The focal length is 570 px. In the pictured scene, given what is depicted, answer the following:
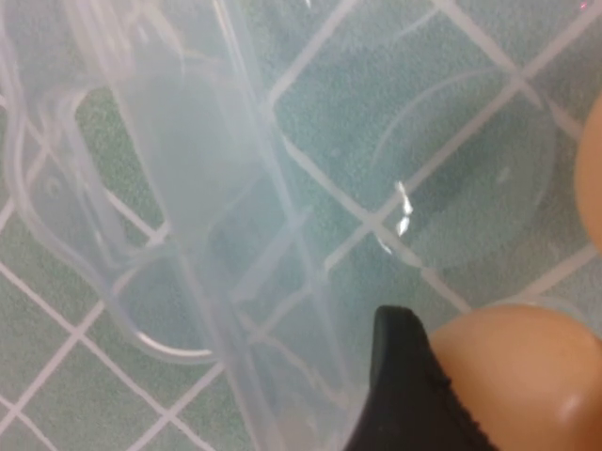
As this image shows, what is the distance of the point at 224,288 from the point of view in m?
0.169

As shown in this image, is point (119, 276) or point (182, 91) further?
point (119, 276)

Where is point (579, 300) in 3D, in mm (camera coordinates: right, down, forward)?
(66, 17, 139)

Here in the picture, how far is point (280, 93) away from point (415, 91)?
0.105 feet

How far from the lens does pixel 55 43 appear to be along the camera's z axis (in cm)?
15.6

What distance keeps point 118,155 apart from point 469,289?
103mm

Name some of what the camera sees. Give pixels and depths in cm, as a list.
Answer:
- egg [513, 377]: 10.4 cm

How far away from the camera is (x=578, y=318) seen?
5.56 inches

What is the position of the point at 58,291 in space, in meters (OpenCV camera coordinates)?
(-0.079, 0.020, 0.187)

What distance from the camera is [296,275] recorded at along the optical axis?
0.157 m

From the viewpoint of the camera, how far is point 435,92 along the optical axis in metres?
0.130

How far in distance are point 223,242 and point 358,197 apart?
4.3cm

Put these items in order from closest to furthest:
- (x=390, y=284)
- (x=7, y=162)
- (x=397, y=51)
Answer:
1. (x=397, y=51)
2. (x=390, y=284)
3. (x=7, y=162)

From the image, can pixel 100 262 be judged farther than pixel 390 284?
Yes

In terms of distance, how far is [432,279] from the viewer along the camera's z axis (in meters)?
0.146

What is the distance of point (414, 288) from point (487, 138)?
4.2 cm

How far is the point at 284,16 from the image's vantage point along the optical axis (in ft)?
0.436

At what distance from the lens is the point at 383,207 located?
14.2 centimetres
